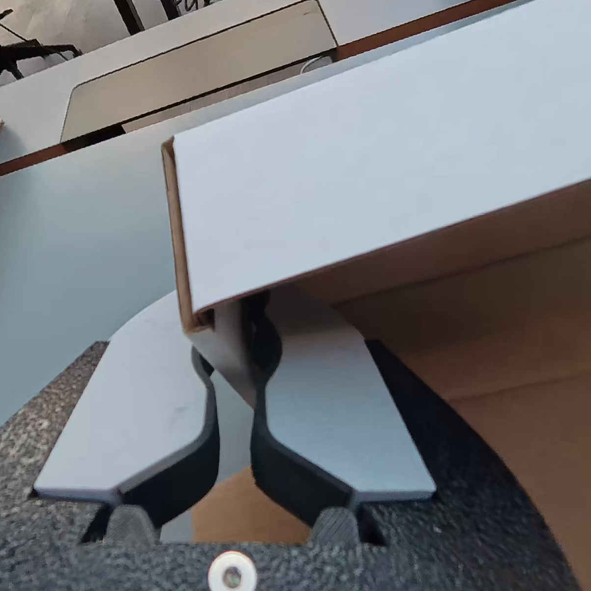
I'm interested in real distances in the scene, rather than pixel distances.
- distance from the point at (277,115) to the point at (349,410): 7 cm.
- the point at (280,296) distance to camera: 11 cm.
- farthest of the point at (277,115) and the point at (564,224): The point at (564,224).
